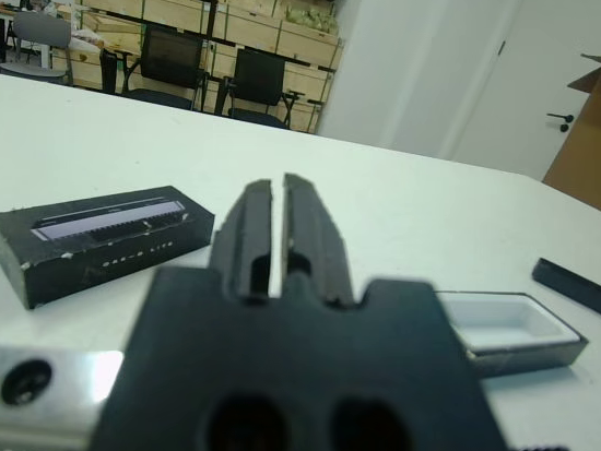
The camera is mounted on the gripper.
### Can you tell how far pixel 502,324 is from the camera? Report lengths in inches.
~9.2 in.

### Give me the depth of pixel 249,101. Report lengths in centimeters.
~245.8 cm.

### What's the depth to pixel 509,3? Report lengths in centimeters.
~247.0 cm.

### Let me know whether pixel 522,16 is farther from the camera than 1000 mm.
Yep.

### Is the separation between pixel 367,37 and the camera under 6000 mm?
Yep.

